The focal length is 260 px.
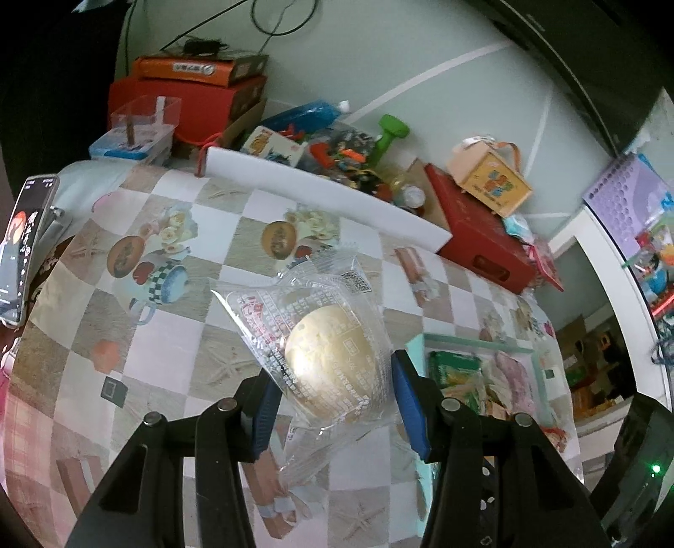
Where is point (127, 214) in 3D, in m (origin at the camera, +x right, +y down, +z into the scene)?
(-0.238, -0.086, 0.214)

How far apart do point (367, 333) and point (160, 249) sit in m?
0.232

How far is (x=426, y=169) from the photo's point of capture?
596mm

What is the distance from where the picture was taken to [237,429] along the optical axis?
70mm

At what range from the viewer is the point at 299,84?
0.451 meters

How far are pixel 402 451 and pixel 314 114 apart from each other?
1.920ft

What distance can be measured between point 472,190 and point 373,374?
622 millimetres

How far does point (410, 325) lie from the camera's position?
30.6cm

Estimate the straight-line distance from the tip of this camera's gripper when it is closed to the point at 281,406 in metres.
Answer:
0.103

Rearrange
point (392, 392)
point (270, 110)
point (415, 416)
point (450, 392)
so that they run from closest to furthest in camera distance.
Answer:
point (415, 416)
point (392, 392)
point (450, 392)
point (270, 110)

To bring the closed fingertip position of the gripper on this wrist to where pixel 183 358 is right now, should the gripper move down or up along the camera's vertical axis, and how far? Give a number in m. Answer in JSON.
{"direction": "down", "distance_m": 0.022}

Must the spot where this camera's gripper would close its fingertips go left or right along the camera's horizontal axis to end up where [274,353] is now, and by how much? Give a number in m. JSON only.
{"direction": "left", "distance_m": 0.022}

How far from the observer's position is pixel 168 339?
0.185 m

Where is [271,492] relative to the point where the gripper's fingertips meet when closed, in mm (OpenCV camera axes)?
(-50, 124, 23)

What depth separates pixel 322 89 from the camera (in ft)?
1.515

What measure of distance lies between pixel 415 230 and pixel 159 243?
0.365m

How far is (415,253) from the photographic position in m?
0.376

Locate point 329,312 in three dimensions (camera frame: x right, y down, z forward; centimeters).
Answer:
(-0.2, 0.9, 10.1)

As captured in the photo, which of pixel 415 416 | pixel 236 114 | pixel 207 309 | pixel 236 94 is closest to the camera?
pixel 415 416

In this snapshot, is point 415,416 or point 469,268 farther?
point 469,268

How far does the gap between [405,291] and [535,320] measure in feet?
1.282

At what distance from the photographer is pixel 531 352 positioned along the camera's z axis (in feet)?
1.182

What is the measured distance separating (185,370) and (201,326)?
4.3 cm

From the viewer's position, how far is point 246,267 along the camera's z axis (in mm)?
253

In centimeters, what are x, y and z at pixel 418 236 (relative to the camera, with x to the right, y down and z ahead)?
(13.7, -8.9, 40.8)

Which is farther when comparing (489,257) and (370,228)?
(489,257)

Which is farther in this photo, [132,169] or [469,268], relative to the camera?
[469,268]
